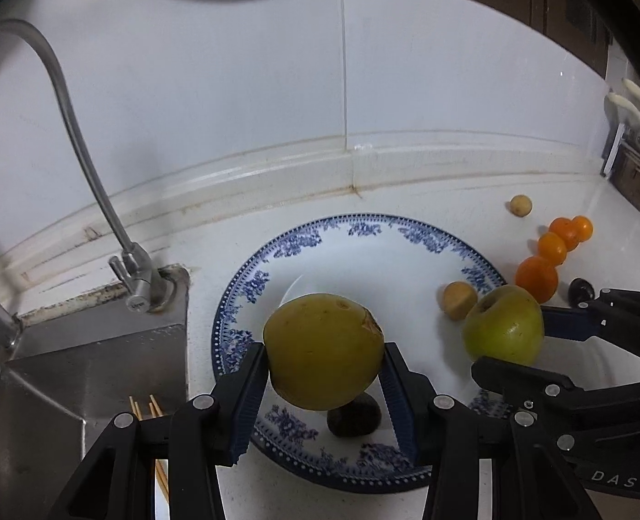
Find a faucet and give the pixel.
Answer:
(82, 148)

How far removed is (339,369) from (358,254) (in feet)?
0.486

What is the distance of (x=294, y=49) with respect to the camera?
0.667 feet

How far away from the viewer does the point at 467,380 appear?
0.475ft

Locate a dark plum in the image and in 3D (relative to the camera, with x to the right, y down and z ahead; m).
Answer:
(353, 417), at (0.016, 0.077, 0.123)

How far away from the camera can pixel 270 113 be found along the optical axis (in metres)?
0.242

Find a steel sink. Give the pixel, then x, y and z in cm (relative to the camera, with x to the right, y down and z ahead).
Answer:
(96, 356), at (-20.7, 8.5, 18.8)

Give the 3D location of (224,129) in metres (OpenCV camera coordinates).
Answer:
(-0.091, -0.126, 0.239)

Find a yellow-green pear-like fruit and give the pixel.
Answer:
(323, 351)

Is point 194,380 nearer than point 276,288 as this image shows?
Yes

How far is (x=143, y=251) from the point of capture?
20.4 cm

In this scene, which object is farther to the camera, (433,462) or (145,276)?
(145,276)

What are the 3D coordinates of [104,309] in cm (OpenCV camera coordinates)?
(-22.0, 4.6, 22.3)

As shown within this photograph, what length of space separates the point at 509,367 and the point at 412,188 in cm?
25.4

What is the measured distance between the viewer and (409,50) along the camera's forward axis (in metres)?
0.222

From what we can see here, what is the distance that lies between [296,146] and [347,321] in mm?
227

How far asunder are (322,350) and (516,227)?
287mm

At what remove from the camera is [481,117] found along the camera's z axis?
0.965 ft

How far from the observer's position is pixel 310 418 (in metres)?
0.135

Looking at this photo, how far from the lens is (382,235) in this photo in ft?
0.783

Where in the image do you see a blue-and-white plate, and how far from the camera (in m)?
(363, 245), 0.234 m

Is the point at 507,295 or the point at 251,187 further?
the point at 251,187
